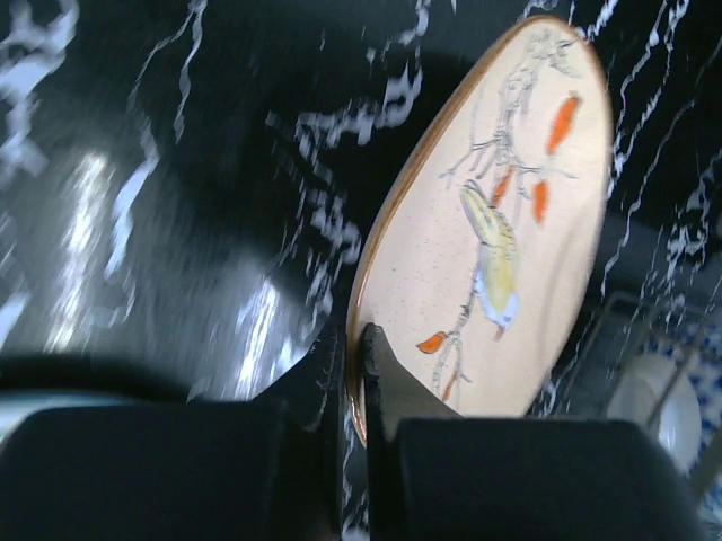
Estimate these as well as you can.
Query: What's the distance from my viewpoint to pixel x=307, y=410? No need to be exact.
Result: 0.08 m
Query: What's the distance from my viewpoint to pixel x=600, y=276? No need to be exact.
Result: 0.30 m
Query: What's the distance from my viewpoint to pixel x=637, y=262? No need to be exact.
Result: 0.31 m
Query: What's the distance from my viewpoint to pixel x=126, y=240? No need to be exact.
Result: 0.18 m
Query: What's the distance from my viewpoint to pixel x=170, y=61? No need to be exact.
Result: 0.17 m
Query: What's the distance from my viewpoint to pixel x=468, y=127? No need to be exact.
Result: 0.15 m
